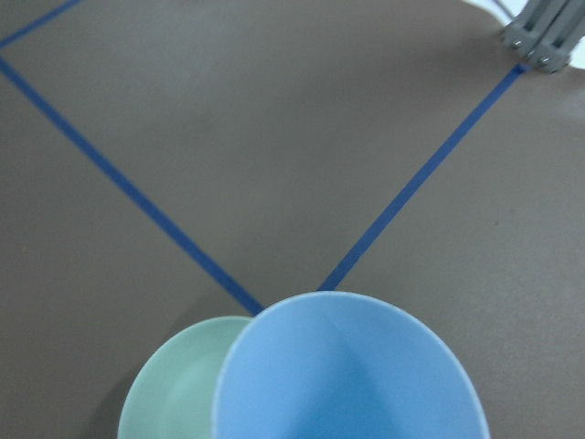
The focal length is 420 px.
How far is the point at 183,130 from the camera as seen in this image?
38.5cm

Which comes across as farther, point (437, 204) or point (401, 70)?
point (401, 70)

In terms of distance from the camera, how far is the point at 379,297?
0.321 m

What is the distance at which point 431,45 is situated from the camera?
445 mm

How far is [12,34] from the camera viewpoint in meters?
0.429

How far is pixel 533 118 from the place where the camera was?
40.6cm

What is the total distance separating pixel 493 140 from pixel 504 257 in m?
0.118

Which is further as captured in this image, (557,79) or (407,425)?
(557,79)

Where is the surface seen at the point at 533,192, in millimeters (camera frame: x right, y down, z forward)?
(211, -22, 369)

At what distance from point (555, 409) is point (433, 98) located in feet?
0.923

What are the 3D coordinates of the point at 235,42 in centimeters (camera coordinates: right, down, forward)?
(-5.9, -18.1, 43.6)

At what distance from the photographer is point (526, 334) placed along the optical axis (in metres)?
0.313

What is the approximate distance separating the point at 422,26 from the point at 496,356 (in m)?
0.344

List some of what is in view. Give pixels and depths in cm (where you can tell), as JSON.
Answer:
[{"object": "bowl", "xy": [169, 394], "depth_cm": 27.4}, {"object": "cup", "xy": [352, 375]}]

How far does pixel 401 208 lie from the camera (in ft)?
1.170

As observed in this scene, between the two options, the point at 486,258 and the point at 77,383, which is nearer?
the point at 77,383

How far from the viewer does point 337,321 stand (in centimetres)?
16.3

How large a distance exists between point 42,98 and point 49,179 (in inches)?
3.68
